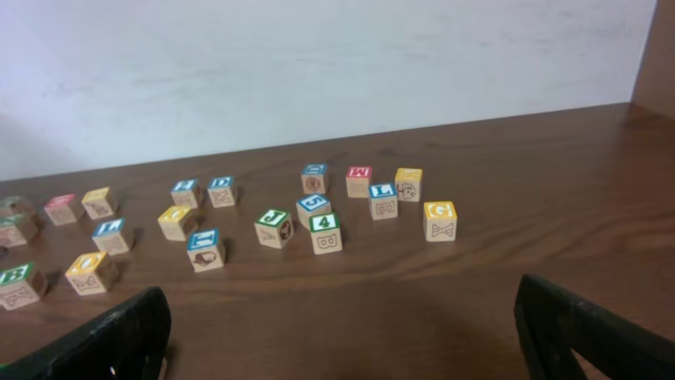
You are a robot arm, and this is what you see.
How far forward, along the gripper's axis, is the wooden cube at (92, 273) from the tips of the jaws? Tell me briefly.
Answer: The wooden cube at (92, 273): 20 cm.
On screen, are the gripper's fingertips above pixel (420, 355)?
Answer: Yes.
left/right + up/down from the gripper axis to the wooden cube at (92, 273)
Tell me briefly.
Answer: Shift 24 cm to the left and 14 cm down.
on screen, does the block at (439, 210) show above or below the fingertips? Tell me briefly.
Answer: In the image, the block at (439, 210) is above the fingertips.
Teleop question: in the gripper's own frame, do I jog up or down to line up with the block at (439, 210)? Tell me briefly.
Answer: The gripper should go down.
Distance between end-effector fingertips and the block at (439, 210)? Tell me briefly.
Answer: Roughly 28 cm.
